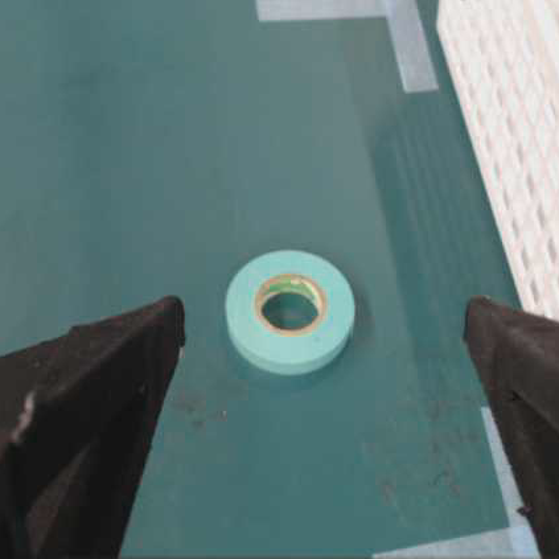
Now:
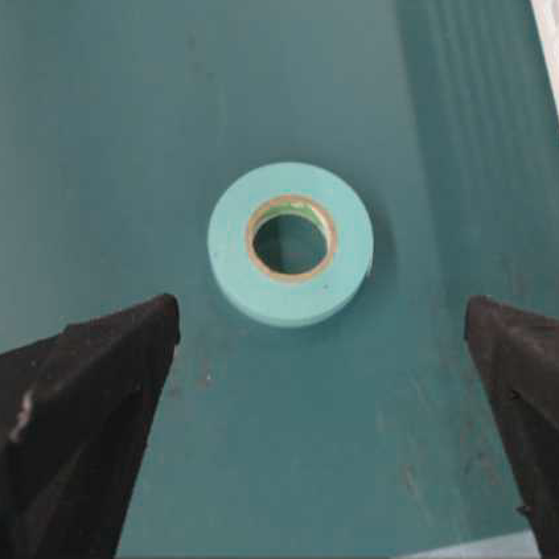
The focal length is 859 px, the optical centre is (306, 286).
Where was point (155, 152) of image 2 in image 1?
[183, 246]
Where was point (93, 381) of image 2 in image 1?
on the gripper
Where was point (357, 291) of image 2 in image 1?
[342, 348]
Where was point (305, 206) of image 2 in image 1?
[301, 283]
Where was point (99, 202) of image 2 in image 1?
[139, 282]
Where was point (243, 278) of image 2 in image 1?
[253, 333]
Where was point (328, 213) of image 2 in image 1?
[319, 286]
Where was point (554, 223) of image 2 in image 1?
[496, 299]
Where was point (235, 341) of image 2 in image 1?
[245, 385]
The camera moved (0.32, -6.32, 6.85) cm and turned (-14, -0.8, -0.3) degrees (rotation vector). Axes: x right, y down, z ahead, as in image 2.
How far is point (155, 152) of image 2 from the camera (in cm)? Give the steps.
Same point in image 1: (183, 246)
Lens distortion: small
Corrected for the turn = (183, 246) rotated by (14, 0.8, 0.3) degrees = (191, 28)
Disparity in y = 28 - 152 = -124 px
Pixels from centre = 28 - 286 = -258 px
Depth = (focal length × move down - pixels from centre × move ahead) / disparity = (859 × (-6.32) - (-258) × 6.85) / (-124) = (-5428.88 - (-1767.3)) / (-124) = -3661.58 / (-124) = 29.5 cm
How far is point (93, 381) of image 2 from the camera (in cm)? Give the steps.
Same point in image 1: it moves with the camera, so can't triangulate
Estimated depth ≈ 10.9 cm
